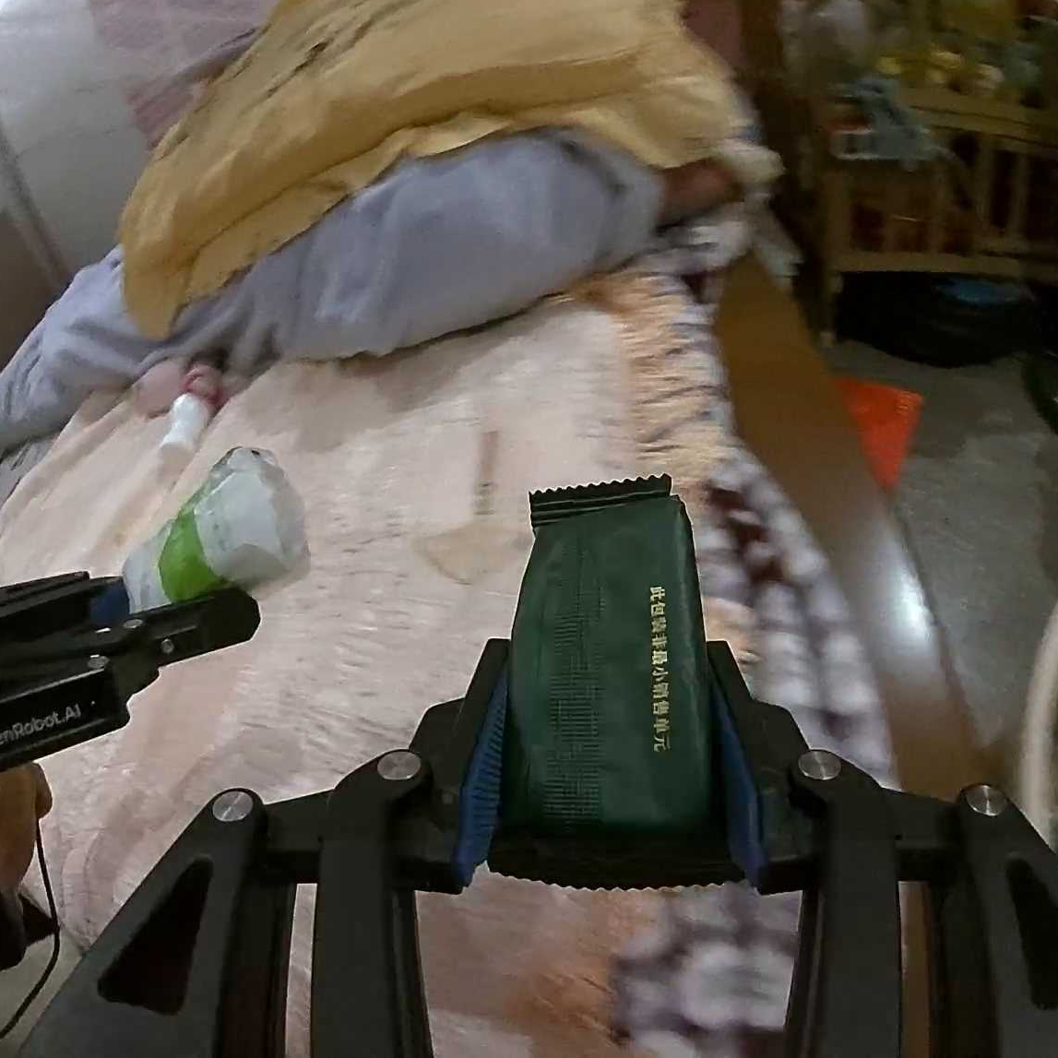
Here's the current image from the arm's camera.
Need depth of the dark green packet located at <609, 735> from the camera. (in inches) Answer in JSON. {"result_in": 3.7}
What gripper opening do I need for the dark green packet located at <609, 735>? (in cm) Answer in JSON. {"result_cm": 3.6}
